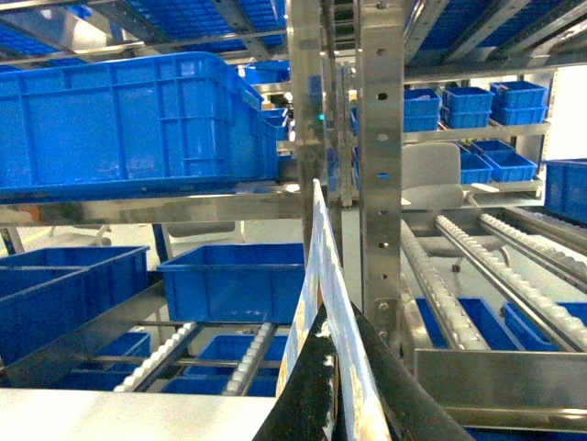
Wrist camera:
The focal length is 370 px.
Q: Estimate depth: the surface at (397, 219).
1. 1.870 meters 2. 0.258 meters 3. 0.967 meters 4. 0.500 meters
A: 4.
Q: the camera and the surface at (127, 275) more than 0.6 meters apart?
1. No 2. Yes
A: 2.
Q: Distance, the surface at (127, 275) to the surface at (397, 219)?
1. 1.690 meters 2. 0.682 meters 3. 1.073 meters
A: 3.
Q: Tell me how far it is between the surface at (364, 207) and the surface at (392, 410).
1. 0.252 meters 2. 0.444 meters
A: 2.
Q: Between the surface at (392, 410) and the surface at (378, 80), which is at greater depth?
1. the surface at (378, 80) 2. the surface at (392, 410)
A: 1.
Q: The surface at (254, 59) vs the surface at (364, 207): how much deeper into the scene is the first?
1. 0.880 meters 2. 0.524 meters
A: 2.
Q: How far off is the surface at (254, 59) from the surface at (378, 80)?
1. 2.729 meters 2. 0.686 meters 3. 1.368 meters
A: 2.
